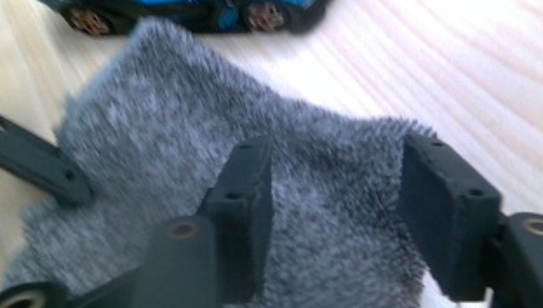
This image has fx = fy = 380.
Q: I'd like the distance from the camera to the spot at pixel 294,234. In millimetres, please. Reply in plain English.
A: Seen from the camera, the spot at pixel 294,234 lies at a depth of 104 mm.
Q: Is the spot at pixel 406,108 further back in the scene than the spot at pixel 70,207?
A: Yep
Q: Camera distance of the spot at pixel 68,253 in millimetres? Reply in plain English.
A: Relative to the camera, the spot at pixel 68,253 sits at a depth of 123 mm.
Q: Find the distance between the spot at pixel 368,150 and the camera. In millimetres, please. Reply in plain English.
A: Along the camera's viewing axis, the spot at pixel 368,150 is 115 mm out.
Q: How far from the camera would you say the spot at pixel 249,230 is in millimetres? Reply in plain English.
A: The camera's distance to the spot at pixel 249,230 comes out to 68 mm.
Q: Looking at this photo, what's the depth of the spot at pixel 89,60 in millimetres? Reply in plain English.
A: The distance from the camera to the spot at pixel 89,60 is 201 mm.
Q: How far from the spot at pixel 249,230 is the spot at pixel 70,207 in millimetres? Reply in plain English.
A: Going straight from the spot at pixel 70,207 to the spot at pixel 249,230 covers 91 mm.
